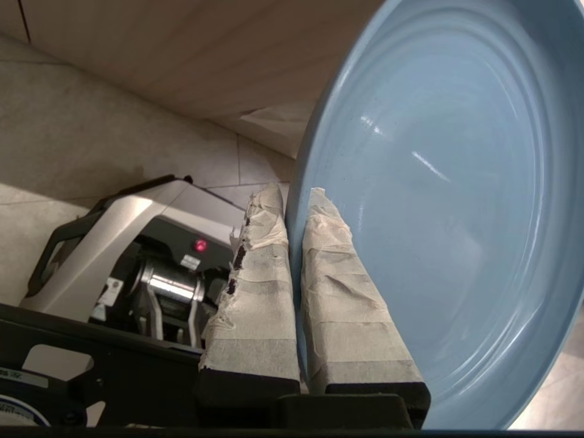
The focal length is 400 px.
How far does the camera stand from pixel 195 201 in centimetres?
86.1

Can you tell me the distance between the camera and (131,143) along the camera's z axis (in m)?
1.00

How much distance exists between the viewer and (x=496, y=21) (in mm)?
171

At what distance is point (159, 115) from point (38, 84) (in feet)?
0.95

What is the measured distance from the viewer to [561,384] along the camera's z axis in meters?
2.44

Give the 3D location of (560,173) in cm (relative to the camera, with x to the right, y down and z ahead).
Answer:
(13.1, -2.2, 20.5)

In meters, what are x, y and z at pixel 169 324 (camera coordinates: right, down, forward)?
(-0.265, 0.228, 0.829)

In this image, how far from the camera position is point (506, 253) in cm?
20.7

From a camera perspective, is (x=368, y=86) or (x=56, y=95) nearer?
(x=368, y=86)

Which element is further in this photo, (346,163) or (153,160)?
(153,160)

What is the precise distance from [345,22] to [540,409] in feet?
8.98

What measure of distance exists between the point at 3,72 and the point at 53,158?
21.1 cm

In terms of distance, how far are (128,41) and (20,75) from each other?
1.548ft

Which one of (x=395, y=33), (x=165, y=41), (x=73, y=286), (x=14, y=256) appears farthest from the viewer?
(x=14, y=256)

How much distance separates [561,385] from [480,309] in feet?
9.36

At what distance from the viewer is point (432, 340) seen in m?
0.19

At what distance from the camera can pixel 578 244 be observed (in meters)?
0.20

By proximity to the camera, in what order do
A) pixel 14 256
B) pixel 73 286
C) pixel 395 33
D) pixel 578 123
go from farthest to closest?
pixel 14 256, pixel 73 286, pixel 578 123, pixel 395 33

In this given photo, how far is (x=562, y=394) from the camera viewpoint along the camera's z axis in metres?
2.46

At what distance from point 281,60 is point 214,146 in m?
0.69

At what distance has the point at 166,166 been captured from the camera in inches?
41.40

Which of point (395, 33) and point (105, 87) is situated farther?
point (105, 87)

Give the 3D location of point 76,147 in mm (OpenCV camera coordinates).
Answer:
(-530, -176, 928)
